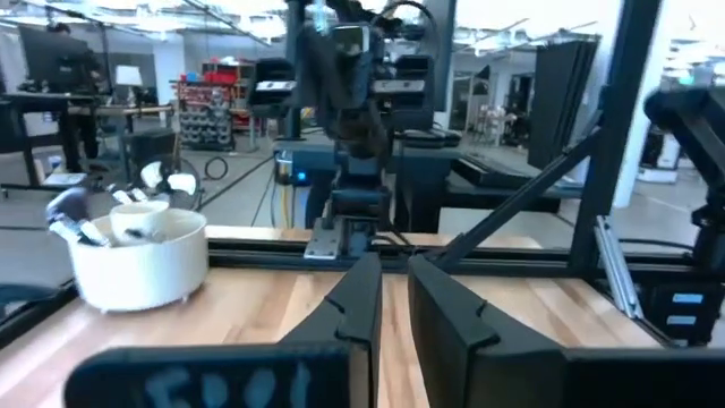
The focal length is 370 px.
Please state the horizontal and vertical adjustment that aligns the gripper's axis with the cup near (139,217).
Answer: left: 281 millimetres, down: 104 millimetres
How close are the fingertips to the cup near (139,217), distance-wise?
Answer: about 429 millimetres
